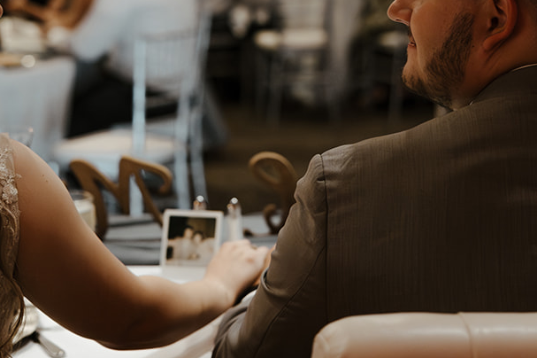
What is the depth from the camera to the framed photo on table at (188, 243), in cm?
188.4
